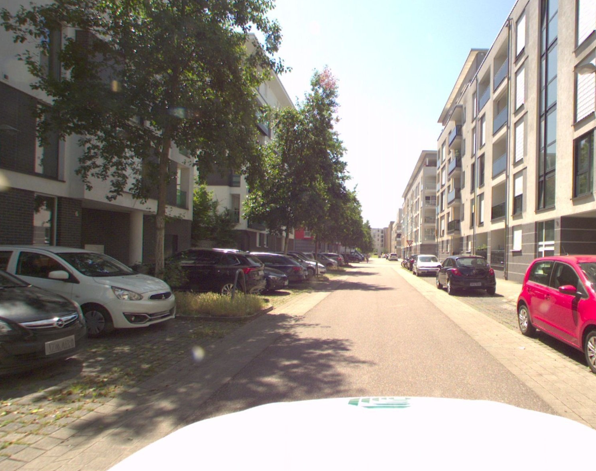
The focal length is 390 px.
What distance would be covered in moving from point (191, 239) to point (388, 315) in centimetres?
1753

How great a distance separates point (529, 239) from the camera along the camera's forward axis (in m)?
17.1

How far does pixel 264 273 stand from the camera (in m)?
13.0

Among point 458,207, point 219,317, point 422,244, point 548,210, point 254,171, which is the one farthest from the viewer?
point 422,244

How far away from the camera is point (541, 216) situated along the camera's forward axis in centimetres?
1578

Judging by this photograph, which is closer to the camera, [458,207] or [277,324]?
[277,324]

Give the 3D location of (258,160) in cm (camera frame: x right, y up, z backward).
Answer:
(-97, 209, -1142)

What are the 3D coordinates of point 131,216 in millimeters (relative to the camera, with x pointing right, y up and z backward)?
(-7054, 817, -18949)

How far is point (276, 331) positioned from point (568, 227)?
13.1 metres

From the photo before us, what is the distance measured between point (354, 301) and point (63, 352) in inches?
320

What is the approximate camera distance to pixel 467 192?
30164 millimetres

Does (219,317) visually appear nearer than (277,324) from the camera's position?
No

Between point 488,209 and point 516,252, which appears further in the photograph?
point 488,209

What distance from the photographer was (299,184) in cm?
2134

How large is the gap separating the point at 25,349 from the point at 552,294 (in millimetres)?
6850

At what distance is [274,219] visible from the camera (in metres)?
24.4

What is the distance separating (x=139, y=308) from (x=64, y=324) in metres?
1.96

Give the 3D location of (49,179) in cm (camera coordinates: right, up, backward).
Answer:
(-764, 172, -1421)

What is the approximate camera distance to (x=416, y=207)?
235 ft

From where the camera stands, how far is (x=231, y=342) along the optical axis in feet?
22.7

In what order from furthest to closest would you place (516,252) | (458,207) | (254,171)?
(458,207) > (516,252) > (254,171)

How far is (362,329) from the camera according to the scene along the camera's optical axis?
24.4 ft

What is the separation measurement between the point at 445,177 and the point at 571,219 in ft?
96.0
